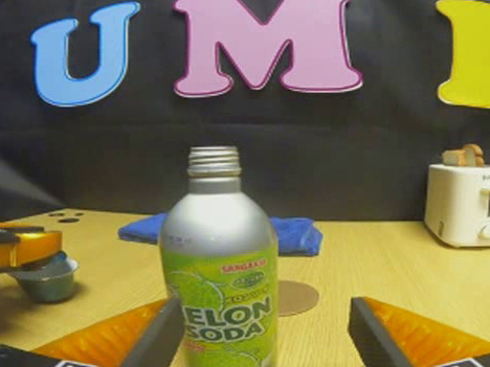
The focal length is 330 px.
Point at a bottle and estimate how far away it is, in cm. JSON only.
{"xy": [219, 235], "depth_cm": 17.1}
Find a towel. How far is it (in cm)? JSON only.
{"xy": [298, 235], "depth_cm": 51.4}
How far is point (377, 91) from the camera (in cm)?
61.0
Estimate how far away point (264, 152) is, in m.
0.674
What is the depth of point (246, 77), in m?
0.638
